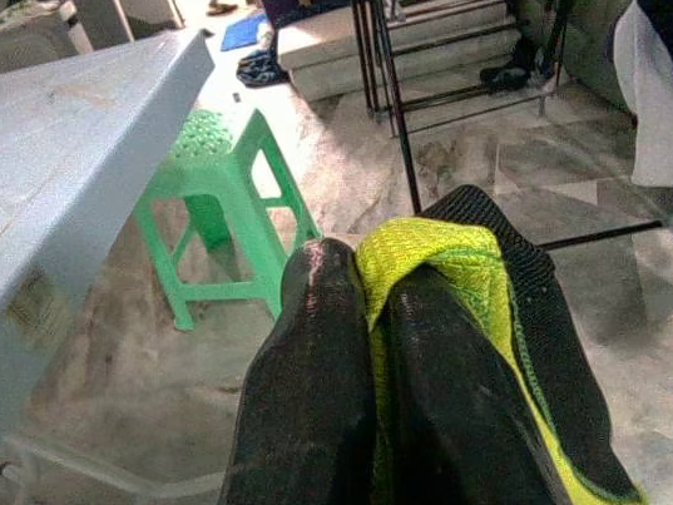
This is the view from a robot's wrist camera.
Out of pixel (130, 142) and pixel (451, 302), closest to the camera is pixel (451, 302).
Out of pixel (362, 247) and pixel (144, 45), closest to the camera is pixel (362, 247).
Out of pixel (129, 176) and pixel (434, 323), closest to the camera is pixel (434, 323).
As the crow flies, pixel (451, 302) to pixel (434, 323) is 0.007 meters.
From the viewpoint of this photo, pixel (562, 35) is 1.304 meters away.
